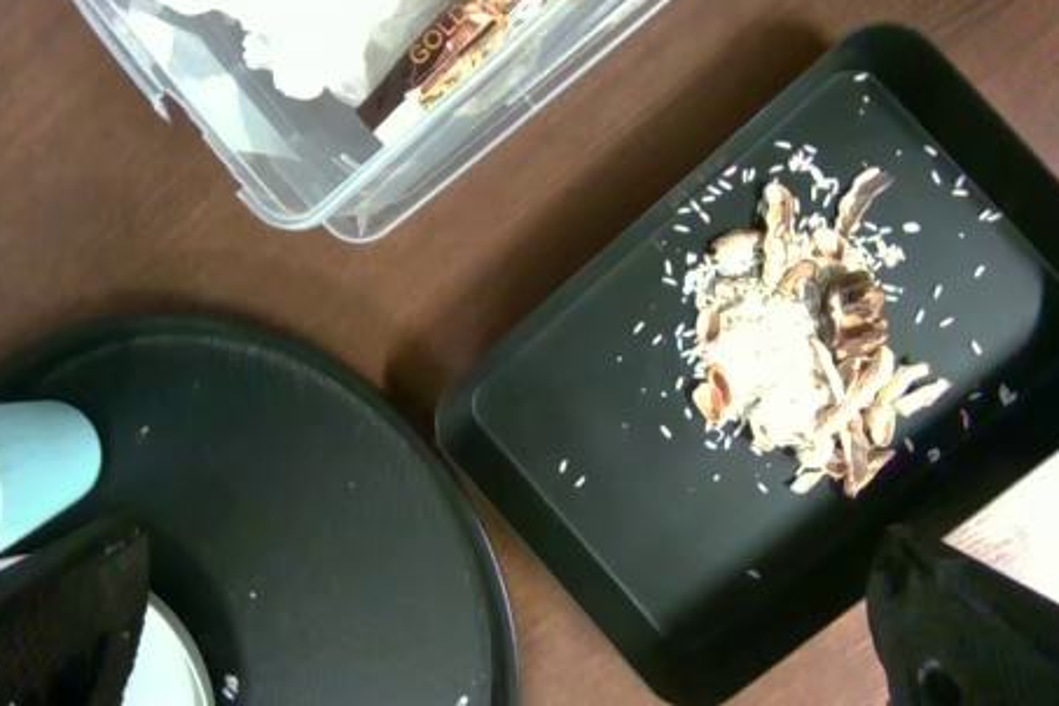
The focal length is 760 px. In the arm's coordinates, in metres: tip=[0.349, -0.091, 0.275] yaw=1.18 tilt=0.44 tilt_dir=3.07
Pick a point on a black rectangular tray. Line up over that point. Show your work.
Black rectangular tray: at (709, 564)
Where the gripper would land: (588, 345)
Offset right in the picture ~ 0.059 m
Offset up in the picture ~ -0.106 m
Picture right, in the arm's axes = (cos(yaw), sin(yaw)) = (cos(1.18), sin(1.18)) = (0.381, 0.925)
Picture up, in the arm's axes = (-sin(yaw), cos(yaw)) = (-0.925, 0.381)
Move = offset right * picture right + offset up * picture up = 0.059 * (0.381, 0.925) + (-0.106) * (-0.925, 0.381) = (0.121, 0.014) m
New position = tip + move = (0.349, -0.091) + (0.121, 0.014) = (0.470, -0.077) m
Length of the move = sqrt(0.121**2 + 0.014**2) = 0.122 m
Lined up before the move (within 0.02 m)? 0.122 >= 0.02, so no
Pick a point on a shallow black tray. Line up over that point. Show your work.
Shallow black tray: at (326, 573)
Where the gripper would land: (588, 345)
Offset right in the picture ~ -0.137 m
Offset up in the picture ~ -0.122 m
Picture right, in the arm's axes = (cos(yaw), sin(yaw)) = (cos(1.18), sin(1.18)) = (0.381, 0.925)
Picture up, in the arm's axes = (-sin(yaw), cos(yaw)) = (-0.925, 0.381)
Move = offset right * picture right + offset up * picture up = -0.137 * (0.381, 0.925) + (-0.122) * (-0.925, 0.381) = (0.061, -0.173) m
New position = tip + move = (0.349, -0.091) + (0.061, -0.173) = (0.410, -0.264) m
Length of the move = sqrt(0.061**2 + (-0.173)**2) = 0.183 m
Lined up before the move (within 0.02 m)? 0.183 >= 0.02, so no
